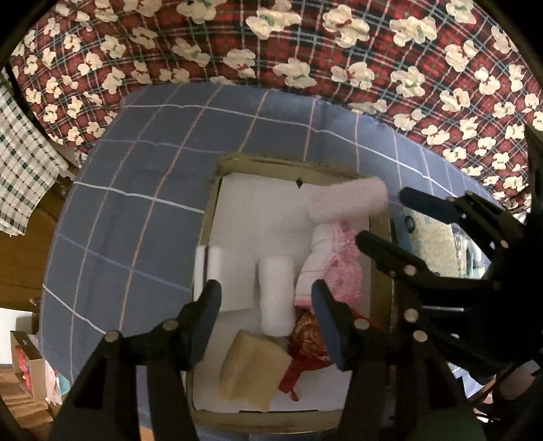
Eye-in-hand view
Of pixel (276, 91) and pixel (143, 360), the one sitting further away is pixel (276, 91).
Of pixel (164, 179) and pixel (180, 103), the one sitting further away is pixel (180, 103).
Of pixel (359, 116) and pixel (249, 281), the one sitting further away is pixel (359, 116).
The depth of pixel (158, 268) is twenty-one centimetres.
